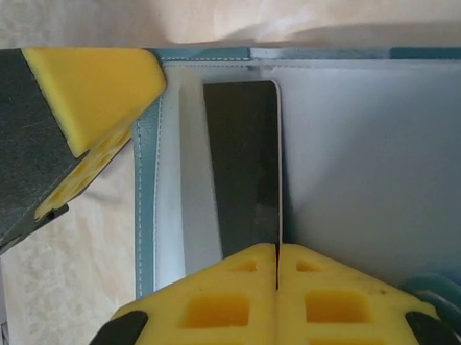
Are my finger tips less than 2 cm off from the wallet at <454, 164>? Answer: no
